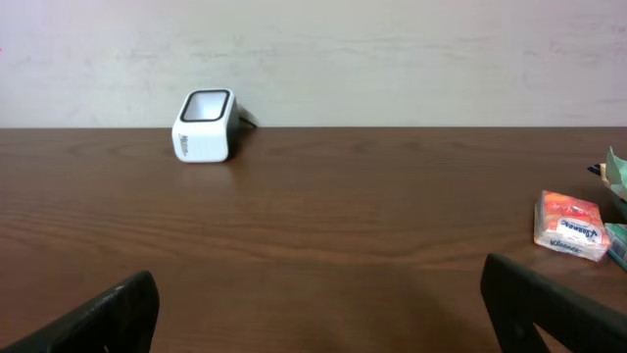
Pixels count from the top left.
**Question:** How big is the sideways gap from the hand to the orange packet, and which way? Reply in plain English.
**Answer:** 25.2cm to the right.

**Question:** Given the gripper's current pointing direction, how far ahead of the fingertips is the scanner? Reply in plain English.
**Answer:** 40.5cm more.

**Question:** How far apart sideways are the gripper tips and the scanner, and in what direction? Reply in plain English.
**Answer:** Should be 16.6cm to the left.

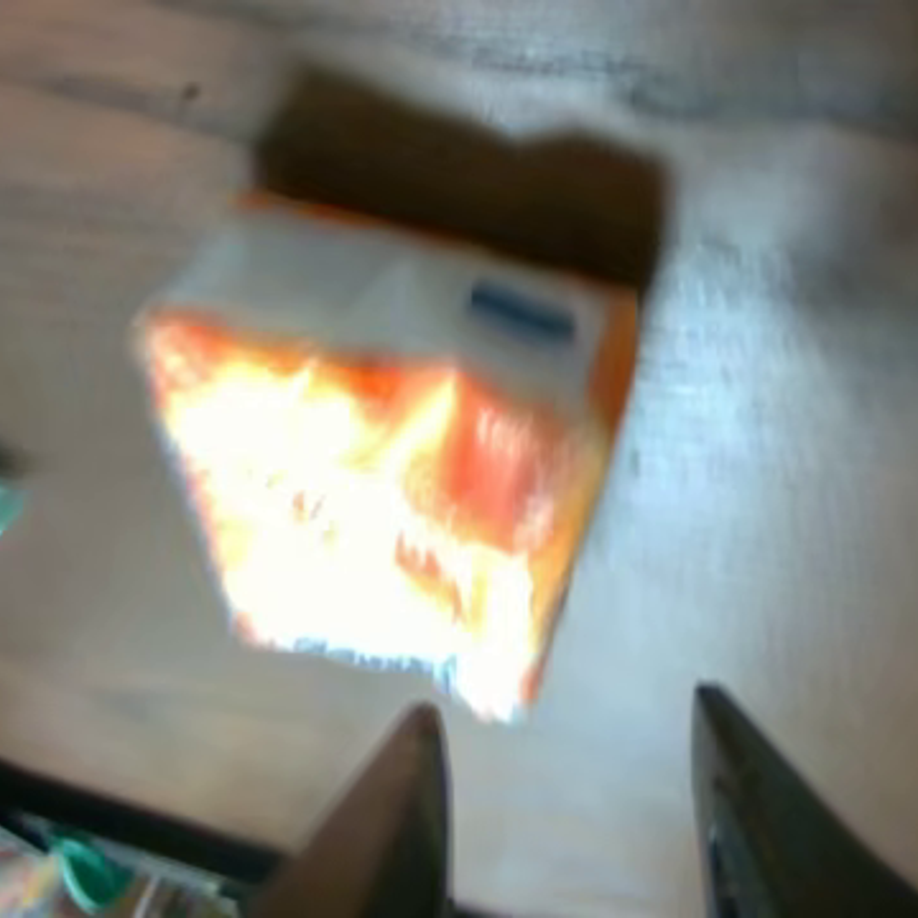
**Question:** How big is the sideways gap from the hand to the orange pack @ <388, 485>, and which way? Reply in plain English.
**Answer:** 1.8cm to the left.

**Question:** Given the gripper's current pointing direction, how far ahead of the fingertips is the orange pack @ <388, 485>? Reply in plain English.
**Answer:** 1.4cm more.

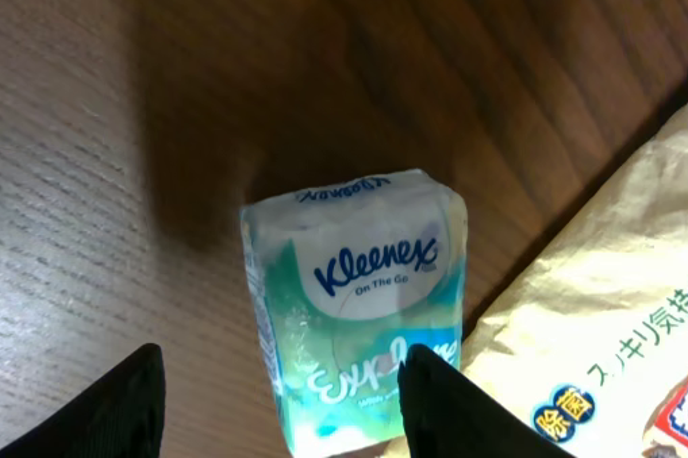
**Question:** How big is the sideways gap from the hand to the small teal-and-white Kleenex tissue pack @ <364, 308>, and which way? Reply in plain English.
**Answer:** 2.0cm to the right.

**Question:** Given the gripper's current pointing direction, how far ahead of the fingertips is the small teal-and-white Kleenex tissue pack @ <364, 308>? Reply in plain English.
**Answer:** 0.9cm more.

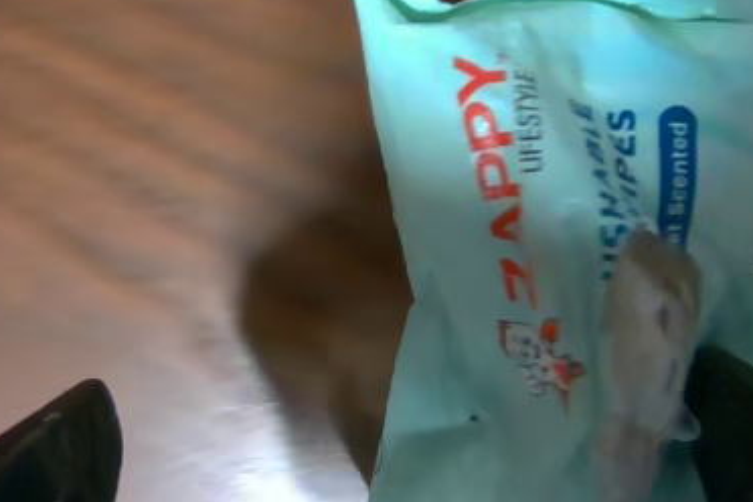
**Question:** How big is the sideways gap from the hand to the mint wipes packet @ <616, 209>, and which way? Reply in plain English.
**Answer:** 3.4cm to the right.

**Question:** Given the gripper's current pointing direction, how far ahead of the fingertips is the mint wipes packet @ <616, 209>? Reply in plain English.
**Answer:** 1.4cm more.

